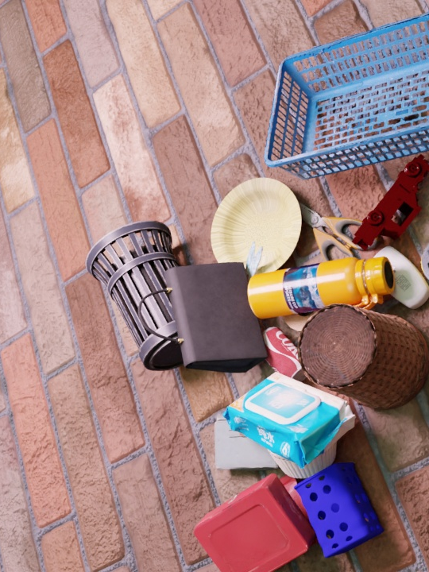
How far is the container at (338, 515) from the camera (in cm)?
110.4
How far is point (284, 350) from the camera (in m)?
1.19
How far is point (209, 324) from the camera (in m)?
1.15
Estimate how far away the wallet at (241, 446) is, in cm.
121.7
